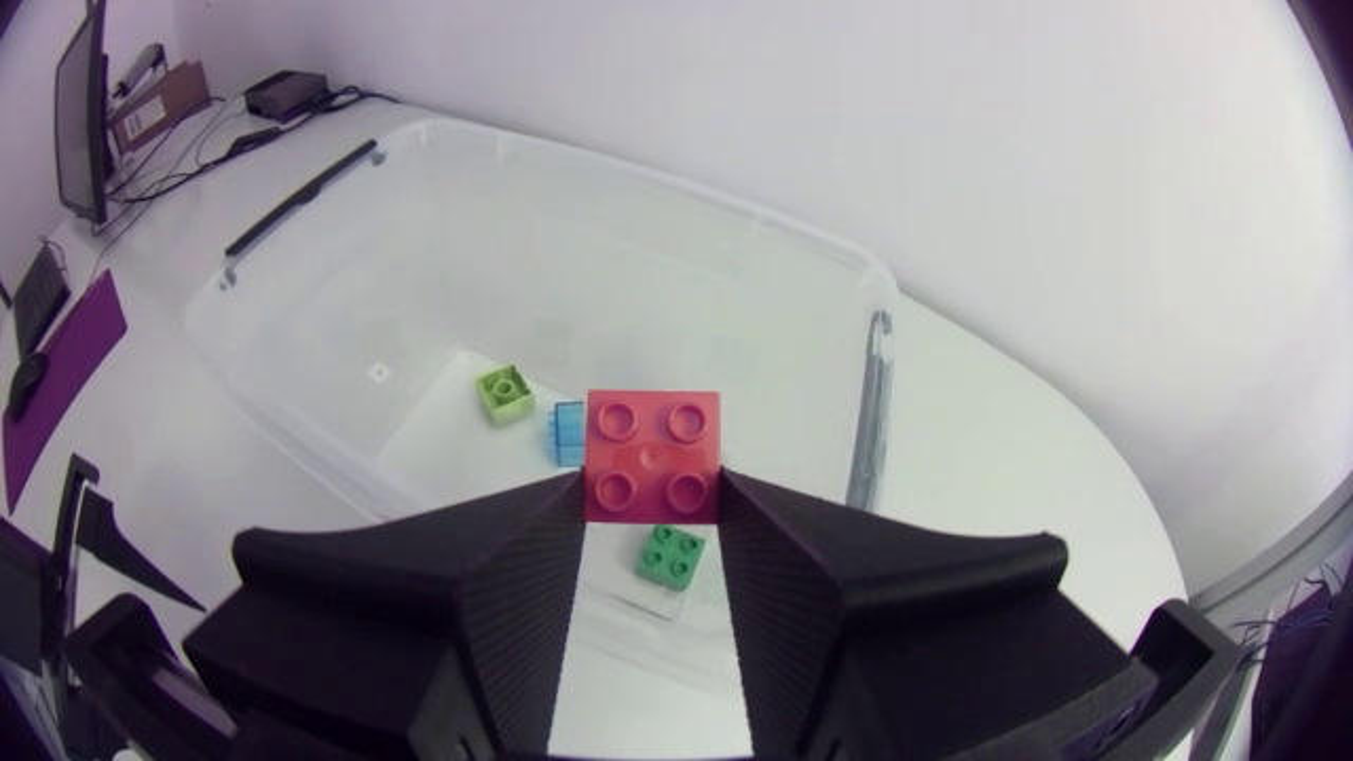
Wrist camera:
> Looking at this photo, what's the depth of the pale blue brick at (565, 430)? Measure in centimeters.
29.3
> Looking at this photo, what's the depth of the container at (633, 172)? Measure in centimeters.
22.0
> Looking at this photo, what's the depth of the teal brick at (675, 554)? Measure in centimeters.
26.0
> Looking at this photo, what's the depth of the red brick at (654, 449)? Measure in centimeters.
10.4
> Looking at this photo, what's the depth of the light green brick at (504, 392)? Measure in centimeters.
32.2
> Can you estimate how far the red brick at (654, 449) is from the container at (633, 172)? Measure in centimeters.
16.0
